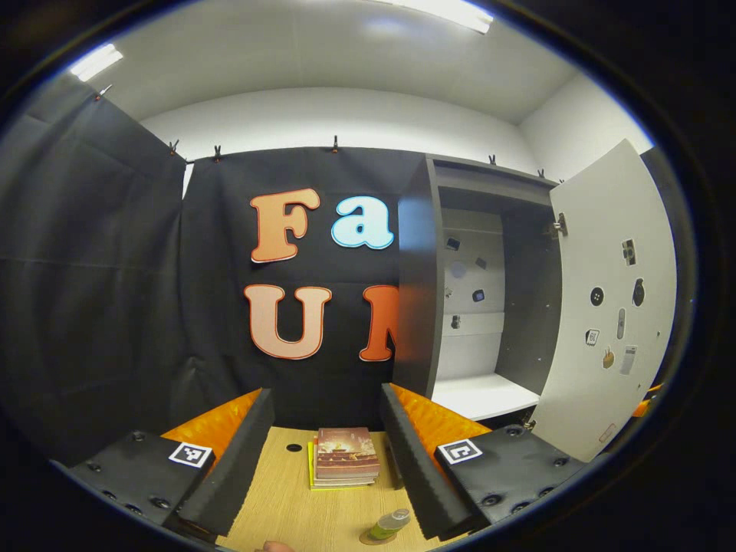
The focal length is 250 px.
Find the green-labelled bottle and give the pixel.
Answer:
[391,523]

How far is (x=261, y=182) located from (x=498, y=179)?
90.7cm

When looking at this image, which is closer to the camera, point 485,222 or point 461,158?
point 461,158

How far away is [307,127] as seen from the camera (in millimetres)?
1083

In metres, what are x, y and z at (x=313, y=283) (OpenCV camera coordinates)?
(-0.197, 0.030, 0.868)

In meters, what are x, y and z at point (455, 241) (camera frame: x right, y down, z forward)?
(0.294, -0.126, 0.772)

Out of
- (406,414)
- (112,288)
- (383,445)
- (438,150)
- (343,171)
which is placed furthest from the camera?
(438,150)

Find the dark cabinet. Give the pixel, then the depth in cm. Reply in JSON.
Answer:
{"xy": [421, 307], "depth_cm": 53.6}

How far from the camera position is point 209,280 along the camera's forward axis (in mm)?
845

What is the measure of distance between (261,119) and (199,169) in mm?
554

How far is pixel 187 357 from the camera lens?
732 millimetres

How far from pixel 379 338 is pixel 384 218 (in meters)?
0.513

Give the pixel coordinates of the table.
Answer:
(287,514)

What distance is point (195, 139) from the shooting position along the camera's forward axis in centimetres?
98.3

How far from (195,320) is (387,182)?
1.028m

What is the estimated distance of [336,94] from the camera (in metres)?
1.290

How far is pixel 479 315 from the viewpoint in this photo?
73.2 cm

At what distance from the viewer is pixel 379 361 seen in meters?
0.838

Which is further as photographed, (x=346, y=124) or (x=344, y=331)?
(x=346, y=124)

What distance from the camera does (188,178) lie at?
84.1cm
